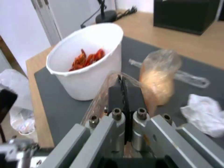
* **the point at (69, 16) z distance from camera:** 978 mm
* **sensor-to-point at (182, 102) distance:** 250 mm
* **camera depth of the point at (213, 36):** 384 mm
* **farthest of the tissue @ (205, 114) and the point at (165, 147):** the tissue @ (205, 114)
* **camera distance difference the point at (148, 11) vs the point at (61, 110):** 380 mm
* **depth at the point at (155, 20):** 538 mm
* **distance the point at (213, 36) to the tissue @ (205, 114):** 319 mm
* **the point at (61, 110) / the point at (155, 20) distance:** 500 mm
